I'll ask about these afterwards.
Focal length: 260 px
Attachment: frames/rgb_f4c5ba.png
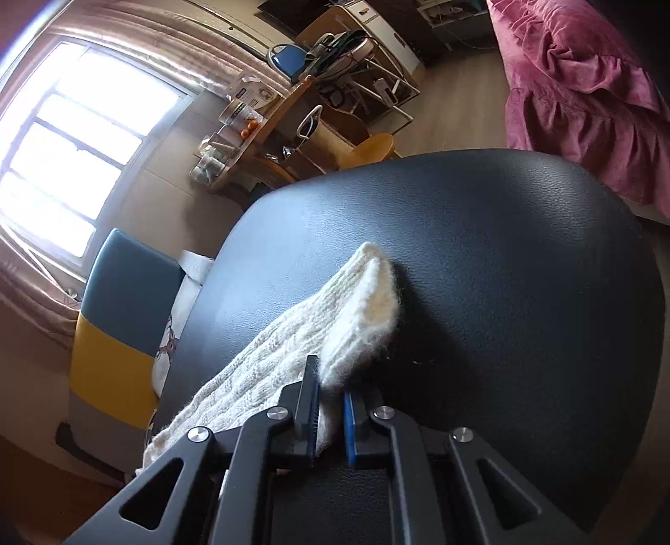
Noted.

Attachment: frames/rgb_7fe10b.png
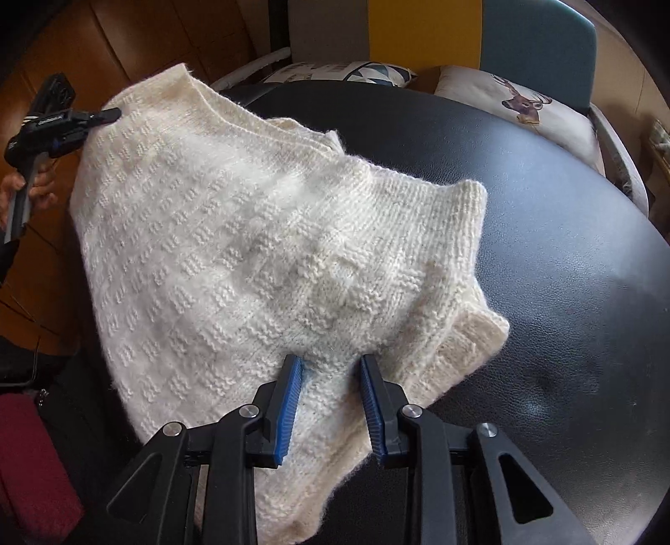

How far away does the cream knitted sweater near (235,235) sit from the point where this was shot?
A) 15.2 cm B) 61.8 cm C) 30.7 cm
A)
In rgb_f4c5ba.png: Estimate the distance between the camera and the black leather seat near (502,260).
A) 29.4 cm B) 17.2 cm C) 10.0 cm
C)
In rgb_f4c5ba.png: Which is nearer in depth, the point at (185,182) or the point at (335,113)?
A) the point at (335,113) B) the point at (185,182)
A)
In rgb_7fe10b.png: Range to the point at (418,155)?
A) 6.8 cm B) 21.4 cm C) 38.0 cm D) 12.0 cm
B)
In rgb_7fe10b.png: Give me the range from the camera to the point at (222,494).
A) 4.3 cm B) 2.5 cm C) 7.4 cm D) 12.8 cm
A)
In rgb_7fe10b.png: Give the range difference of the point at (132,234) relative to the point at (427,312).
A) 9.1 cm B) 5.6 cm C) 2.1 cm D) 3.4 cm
D)
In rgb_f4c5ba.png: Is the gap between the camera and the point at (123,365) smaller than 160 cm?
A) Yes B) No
A)
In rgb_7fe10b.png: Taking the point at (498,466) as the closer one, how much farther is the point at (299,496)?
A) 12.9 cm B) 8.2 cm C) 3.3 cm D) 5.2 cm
D)
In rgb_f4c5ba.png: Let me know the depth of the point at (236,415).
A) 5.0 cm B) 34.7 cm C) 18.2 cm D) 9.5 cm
C)
